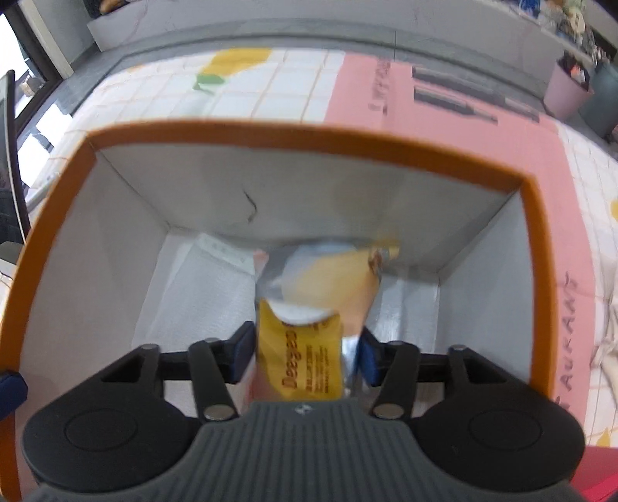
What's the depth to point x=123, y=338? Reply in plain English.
About 0.16 m.

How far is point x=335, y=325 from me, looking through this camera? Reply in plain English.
Depth: 0.11 m.

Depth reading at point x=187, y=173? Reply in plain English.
Estimated at 0.14 m.

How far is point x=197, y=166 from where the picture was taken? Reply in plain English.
About 0.13 m from the camera.

